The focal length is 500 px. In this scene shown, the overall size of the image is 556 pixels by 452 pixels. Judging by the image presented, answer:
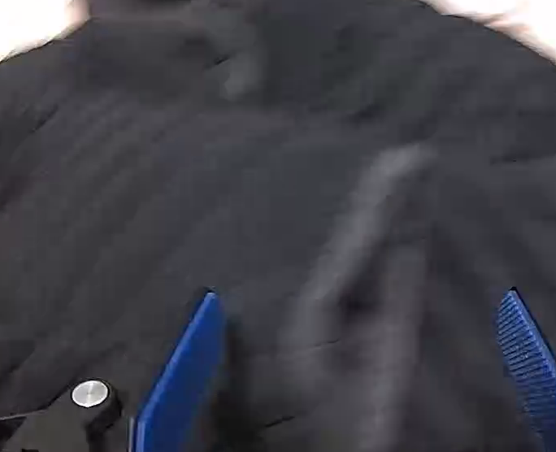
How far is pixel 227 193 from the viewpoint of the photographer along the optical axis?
0.192 metres

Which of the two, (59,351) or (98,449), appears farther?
(59,351)

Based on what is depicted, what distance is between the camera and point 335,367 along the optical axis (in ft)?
0.523

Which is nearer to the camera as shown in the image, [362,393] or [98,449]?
[98,449]

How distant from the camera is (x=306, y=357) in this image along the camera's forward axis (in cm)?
16.2

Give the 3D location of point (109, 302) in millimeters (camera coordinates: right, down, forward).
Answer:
(-63, 29, 178)

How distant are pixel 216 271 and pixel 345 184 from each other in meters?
0.059

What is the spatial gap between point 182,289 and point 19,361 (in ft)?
0.254

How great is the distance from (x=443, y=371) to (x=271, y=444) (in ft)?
0.202

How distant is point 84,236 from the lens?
0.617 ft

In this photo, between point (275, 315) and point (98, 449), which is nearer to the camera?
point (98, 449)

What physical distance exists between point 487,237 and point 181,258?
11.5 centimetres

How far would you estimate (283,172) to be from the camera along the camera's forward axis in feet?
0.639

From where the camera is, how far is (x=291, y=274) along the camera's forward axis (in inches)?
6.87

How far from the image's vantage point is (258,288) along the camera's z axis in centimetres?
17.3

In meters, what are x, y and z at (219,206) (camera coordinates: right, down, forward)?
(-0.022, -0.007, 0.190)

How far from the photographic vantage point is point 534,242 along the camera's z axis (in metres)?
0.177

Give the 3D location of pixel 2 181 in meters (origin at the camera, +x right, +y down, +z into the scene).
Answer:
(-0.129, -0.017, 0.206)

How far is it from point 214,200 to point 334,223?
4.7cm

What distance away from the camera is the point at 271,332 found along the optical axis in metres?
0.165

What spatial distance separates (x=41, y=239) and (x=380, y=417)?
0.480 ft
